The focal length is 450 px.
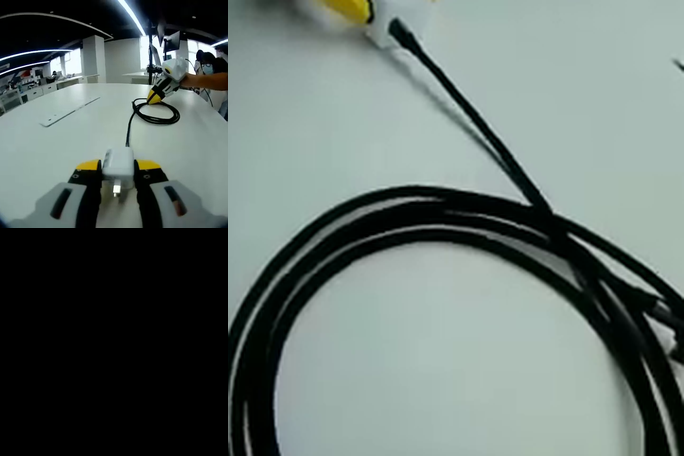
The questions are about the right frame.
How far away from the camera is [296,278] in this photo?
152mm

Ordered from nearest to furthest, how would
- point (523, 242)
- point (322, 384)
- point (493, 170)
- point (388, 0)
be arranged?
point (322, 384), point (523, 242), point (493, 170), point (388, 0)

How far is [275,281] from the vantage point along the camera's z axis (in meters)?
0.15

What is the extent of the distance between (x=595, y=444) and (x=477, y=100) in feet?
0.60

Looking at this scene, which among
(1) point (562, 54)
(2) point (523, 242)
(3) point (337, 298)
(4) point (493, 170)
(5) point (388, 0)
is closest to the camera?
(3) point (337, 298)

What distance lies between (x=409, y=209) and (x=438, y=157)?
4.1cm

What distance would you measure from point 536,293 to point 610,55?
0.788 feet

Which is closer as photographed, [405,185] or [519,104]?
[405,185]

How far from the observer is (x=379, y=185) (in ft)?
0.62

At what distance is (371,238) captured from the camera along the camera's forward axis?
169 millimetres

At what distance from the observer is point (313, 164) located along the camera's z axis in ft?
0.64

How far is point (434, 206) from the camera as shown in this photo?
0.18 m

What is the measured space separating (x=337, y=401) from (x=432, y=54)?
0.707ft

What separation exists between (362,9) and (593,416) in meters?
0.24

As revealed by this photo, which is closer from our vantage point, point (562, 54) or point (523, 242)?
point (523, 242)

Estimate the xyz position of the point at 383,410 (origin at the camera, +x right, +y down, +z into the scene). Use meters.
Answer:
(-0.025, 0.052, 0.127)

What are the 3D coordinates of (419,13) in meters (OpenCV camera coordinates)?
(-0.033, -0.126, 0.251)

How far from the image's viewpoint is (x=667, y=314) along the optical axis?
140 millimetres

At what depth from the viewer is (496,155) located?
21.1cm

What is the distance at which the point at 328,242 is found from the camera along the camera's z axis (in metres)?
0.16

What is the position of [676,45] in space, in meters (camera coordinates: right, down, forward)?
(0.198, -0.187, 0.377)

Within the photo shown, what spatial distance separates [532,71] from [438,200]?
5.60 inches

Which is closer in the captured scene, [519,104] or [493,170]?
[493,170]
